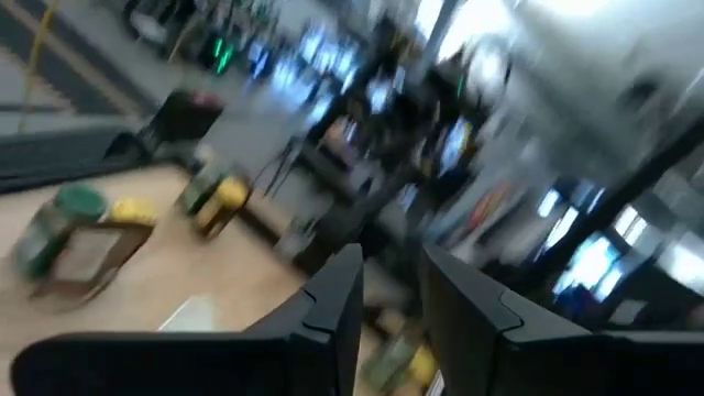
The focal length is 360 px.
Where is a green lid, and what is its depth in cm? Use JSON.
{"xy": [79, 199], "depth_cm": 35.8}
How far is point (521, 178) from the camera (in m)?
3.971
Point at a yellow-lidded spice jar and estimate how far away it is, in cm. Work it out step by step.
Location: (226, 202)
Edges: (197, 232), (242, 183)
Apparent span = √((242 − 197)² + (232 − 183)²) = 67 px
Physical span ≈ 11.7 cm
Depth = focal length × physical span ÷ apparent span = 360 × 11.7 ÷ 67 = 62.9 cm
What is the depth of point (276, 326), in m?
0.060
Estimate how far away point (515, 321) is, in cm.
6.1
